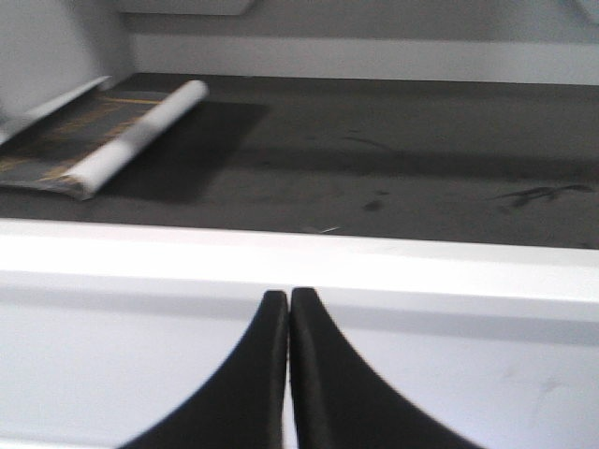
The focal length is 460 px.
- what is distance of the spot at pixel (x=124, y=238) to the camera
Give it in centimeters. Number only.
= 39.1
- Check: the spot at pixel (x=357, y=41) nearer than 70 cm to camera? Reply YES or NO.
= NO
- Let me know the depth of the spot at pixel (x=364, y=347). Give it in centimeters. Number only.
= 38.5
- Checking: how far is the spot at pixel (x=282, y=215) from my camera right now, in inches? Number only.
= 18.7
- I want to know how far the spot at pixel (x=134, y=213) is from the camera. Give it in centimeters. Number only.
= 47.3
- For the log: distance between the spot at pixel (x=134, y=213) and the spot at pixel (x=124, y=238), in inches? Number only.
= 3.4
